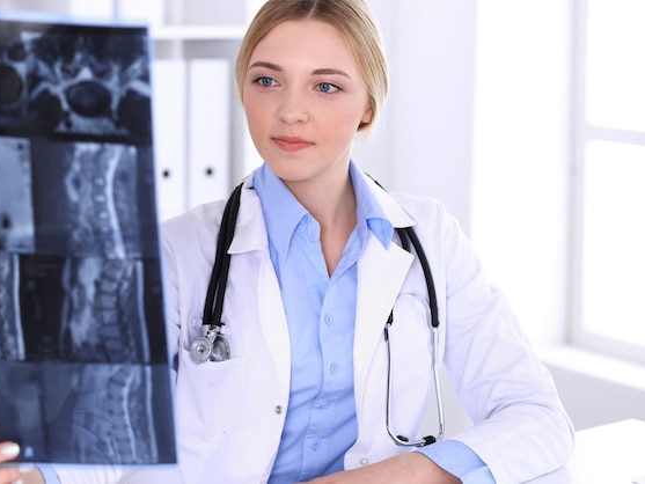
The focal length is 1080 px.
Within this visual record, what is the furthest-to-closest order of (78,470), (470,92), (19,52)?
(470,92)
(78,470)
(19,52)

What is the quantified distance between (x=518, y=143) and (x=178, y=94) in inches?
33.3

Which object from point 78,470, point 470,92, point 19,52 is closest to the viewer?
point 19,52

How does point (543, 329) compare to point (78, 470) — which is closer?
point (78, 470)

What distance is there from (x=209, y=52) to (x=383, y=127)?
0.54m

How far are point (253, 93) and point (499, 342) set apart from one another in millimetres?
503

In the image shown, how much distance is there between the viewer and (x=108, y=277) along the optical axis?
88cm

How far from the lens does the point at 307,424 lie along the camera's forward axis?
4.79ft

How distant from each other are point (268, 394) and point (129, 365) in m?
0.53

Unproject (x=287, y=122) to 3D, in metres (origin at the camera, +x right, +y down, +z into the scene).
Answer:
(-0.04, -0.15, 1.37)

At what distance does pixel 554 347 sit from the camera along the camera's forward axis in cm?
279

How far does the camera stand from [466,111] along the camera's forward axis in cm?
265

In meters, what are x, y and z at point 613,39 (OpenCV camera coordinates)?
(0.71, -0.49, 2.64)

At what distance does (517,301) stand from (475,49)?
25.2 inches

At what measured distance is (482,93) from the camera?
103 inches

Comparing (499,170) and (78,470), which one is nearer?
(78,470)

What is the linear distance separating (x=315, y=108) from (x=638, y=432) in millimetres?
721

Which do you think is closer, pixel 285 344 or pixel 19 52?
pixel 19 52

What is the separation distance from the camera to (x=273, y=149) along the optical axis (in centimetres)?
140

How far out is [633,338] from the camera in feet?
8.81

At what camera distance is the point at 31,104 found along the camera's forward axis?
846 mm

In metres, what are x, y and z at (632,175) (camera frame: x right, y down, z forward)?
(0.76, -0.16, 2.65)

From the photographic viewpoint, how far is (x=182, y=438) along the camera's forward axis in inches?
55.3
